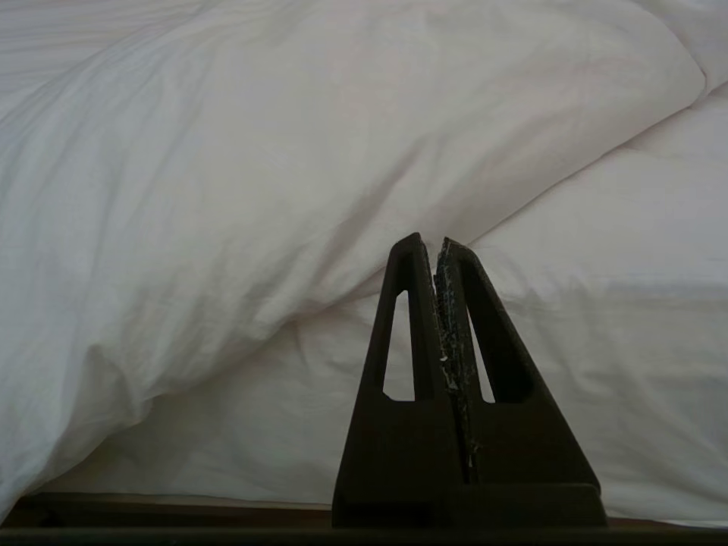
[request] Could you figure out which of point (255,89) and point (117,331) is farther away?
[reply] Point (255,89) is further away.
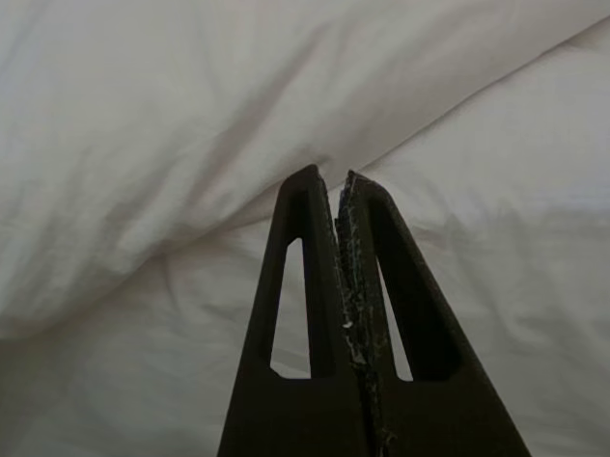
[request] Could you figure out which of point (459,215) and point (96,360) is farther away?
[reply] Point (96,360) is further away.
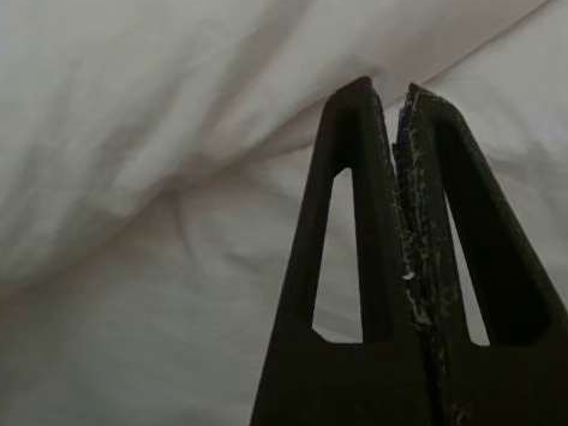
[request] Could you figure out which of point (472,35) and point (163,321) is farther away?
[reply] Point (163,321) is further away.
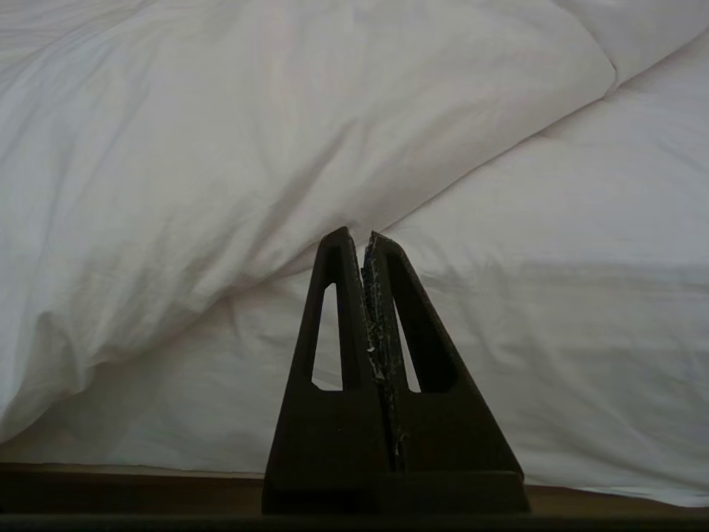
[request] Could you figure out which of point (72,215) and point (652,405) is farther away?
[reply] Point (652,405) is further away.
